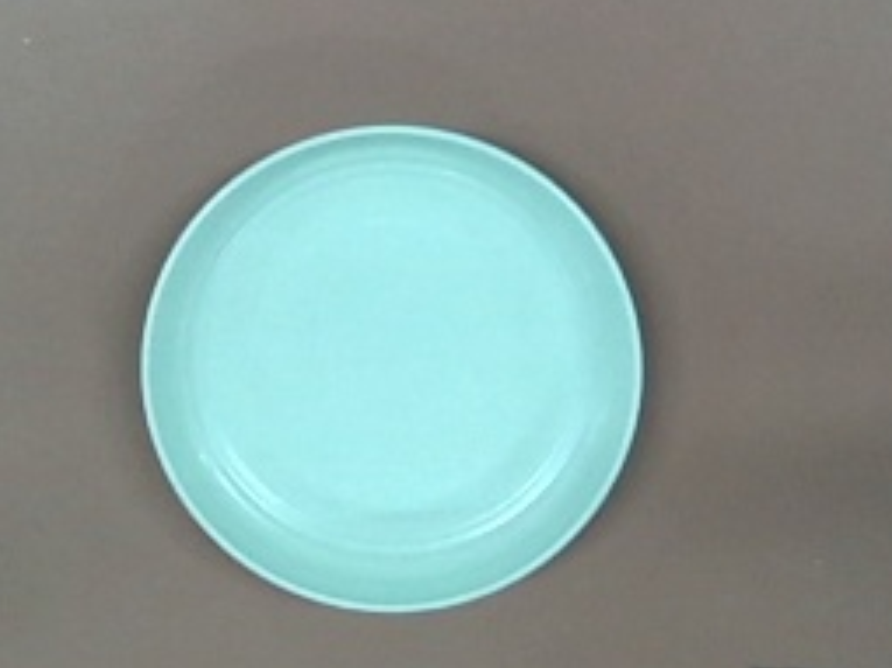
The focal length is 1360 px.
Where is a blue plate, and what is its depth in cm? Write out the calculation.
Location: (390, 323)
Edges: (145, 368), (641, 368)
Size in the image = 641 - 145 = 496 px
Real size ~ 19.8 cm
Depth = focal length * real size / size in the image = 1360 * 19.8 / 496 = 54.3 cm
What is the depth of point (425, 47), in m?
0.545
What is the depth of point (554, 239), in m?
0.541
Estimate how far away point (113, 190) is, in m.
0.555
